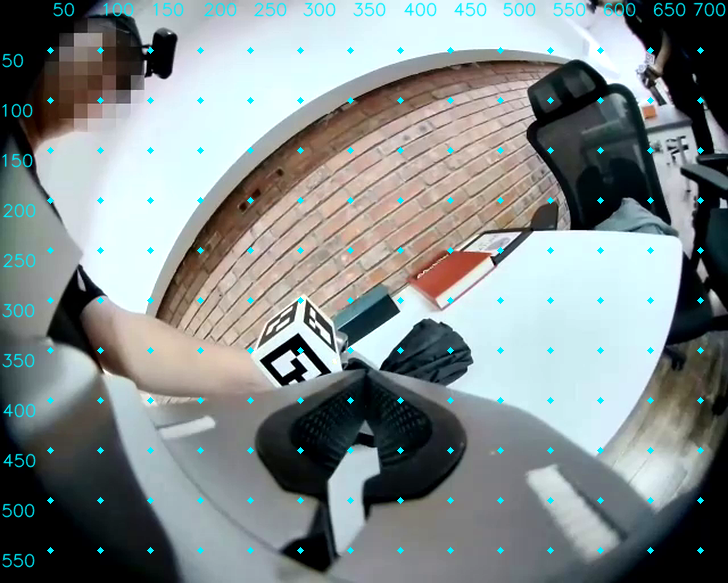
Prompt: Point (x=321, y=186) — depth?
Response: 54.4 cm

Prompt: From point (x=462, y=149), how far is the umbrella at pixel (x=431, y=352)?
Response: 76.0 cm

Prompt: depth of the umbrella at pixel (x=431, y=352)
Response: 20.0 cm

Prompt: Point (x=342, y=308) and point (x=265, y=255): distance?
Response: 36.0 cm

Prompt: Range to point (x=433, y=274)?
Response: 46.0 cm

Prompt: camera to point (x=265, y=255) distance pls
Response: 59.2 cm

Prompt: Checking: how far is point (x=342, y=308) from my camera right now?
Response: 64.6 cm

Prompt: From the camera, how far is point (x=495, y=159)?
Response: 52.0 cm

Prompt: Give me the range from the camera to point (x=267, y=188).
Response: 53.5 cm

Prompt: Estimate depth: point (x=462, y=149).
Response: 51.5 cm

